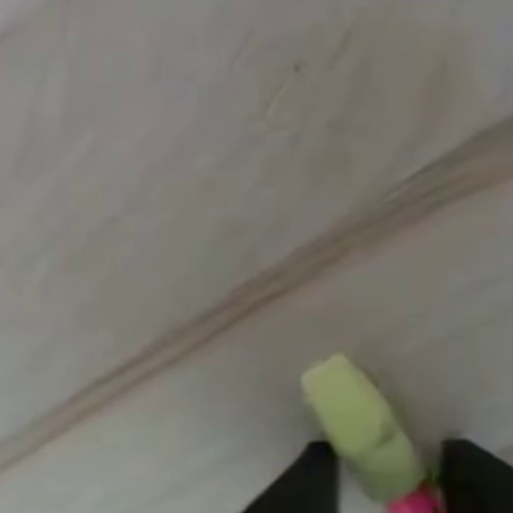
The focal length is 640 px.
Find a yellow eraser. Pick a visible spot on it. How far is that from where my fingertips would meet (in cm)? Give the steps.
Where the fingertips would meet: at (386, 459), depth ~ 11.0 cm
Yellow eraser: at (364, 431), depth ~ 9.9 cm
Ahead = object depth - fingertip depth = 9.9 - 11.0 = -1.1 cm
Right of the fingertips ~ -0.4 cm
Down from the fingertips ~ -0.6 cm
Total distance = sqrt(ahead**2 + right**2 + down**2) = sqrt((-1.1)**2 + (-0.4)**2 + (-0.6)**2) = 1.3 cm
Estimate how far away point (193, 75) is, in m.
0.09
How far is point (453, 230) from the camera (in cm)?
9.2
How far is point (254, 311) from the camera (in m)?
0.10
